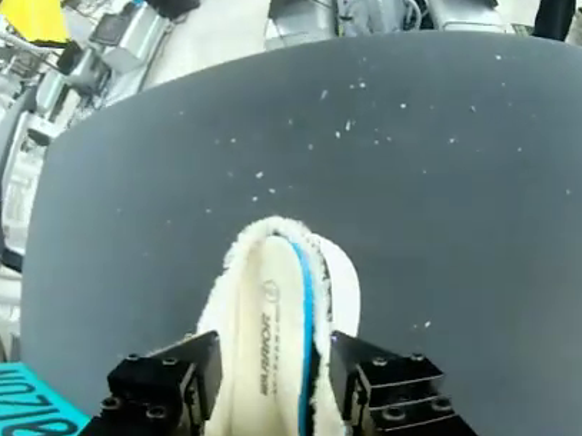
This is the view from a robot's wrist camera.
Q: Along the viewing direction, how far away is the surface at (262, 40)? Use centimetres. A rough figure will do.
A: 130 centimetres
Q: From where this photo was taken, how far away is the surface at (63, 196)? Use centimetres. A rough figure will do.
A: 35 centimetres
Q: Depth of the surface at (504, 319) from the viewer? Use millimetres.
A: 145 millimetres
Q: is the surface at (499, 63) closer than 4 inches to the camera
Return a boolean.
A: False
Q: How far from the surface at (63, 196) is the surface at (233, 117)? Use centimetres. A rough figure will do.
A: 30 centimetres
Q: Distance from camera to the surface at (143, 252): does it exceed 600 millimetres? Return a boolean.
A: False
